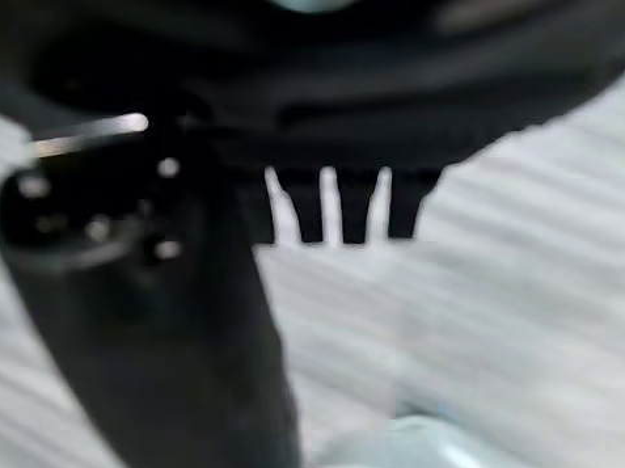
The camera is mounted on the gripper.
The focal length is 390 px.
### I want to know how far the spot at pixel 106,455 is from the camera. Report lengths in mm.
622 millimetres

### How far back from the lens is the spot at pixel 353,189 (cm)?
10.8 centimetres

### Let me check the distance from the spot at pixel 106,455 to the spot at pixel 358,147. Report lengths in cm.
73.1 centimetres

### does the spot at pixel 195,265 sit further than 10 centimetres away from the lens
No

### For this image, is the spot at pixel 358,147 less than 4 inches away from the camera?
Yes

